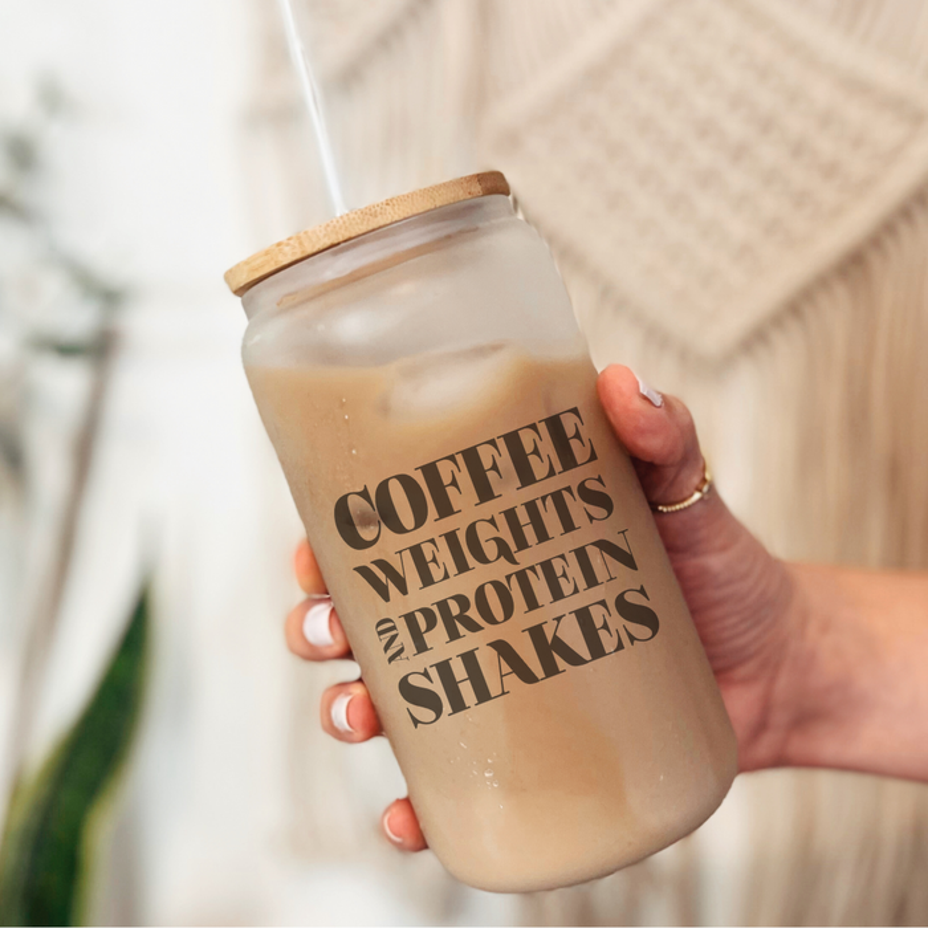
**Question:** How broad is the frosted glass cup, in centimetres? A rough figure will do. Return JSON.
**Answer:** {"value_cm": 7}

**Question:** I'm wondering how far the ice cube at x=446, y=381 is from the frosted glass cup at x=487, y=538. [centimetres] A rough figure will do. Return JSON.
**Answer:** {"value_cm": 3}

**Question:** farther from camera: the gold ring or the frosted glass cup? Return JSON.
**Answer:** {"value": "gold ring"}

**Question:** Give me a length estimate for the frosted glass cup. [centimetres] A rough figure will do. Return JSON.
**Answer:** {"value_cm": 14}

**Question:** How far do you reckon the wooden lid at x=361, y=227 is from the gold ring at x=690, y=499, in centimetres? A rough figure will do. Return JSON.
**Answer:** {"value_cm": 12}

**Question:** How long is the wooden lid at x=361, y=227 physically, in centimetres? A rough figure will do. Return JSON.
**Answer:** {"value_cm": 6}

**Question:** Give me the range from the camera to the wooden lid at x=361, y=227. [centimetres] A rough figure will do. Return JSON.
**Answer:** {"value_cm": 27}

